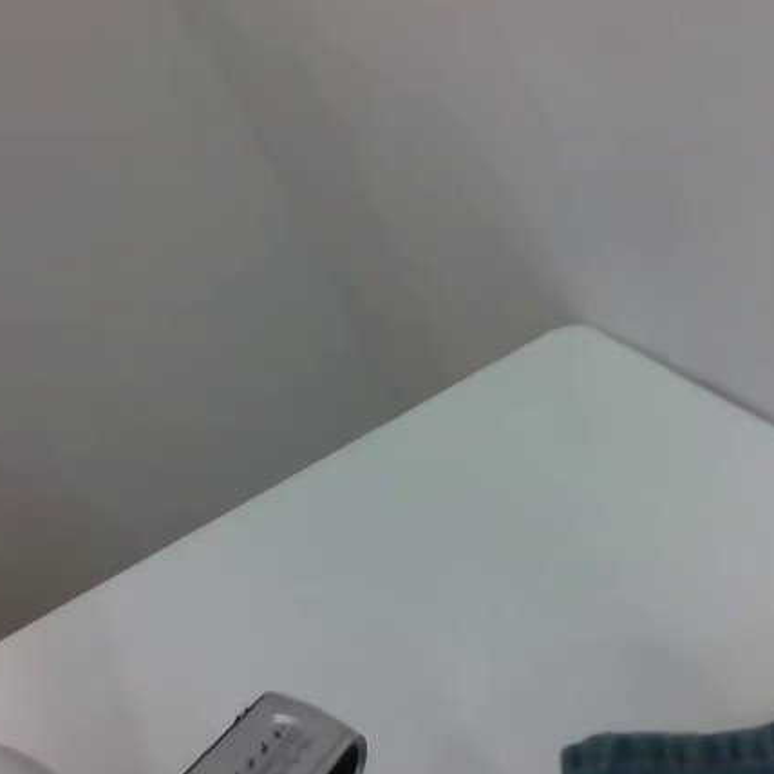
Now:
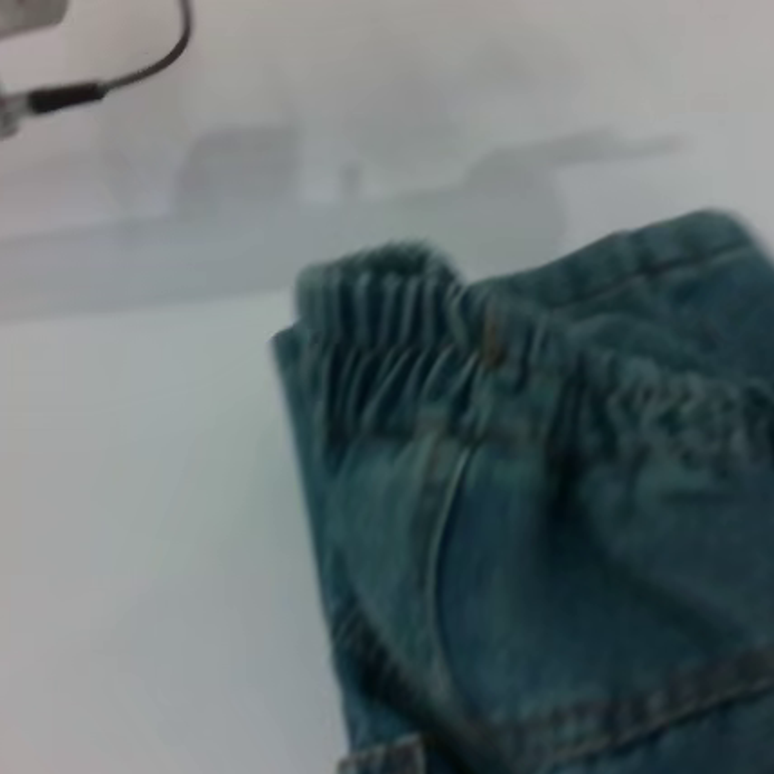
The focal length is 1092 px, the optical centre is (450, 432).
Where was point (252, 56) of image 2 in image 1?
[360, 633]
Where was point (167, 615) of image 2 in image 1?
out of view
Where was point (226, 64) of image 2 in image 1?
[343, 643]
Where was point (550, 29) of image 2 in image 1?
[582, 571]
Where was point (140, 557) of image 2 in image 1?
out of view
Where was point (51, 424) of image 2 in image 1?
out of view
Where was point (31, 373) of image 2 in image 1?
out of view
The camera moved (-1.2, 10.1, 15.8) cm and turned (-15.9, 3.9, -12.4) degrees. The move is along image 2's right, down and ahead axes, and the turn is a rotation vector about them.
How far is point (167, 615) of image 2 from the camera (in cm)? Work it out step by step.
In image 1: out of view, so can't triangulate
Estimated depth ≈ 33.1 cm
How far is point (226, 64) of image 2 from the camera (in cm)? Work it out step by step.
In image 1: (343, 643)
Lens distortion: small
With the camera's turn undone = (343, 643) rotated by (15.9, -3.9, 12.4) degrees = (259, 304)
Parallax in y = 304 - 64 = 240 px
Pixels from centre = 304 - 432 = -128 px
Depth = (focal length · move down - pixels from centre · move ahead) / parallax = (1092 · 10.1 - (-128) · 15.8) / 240 = (11029.2 - (-2022.4)) / 240 = 13051.6 / 240 = 54.4 cm
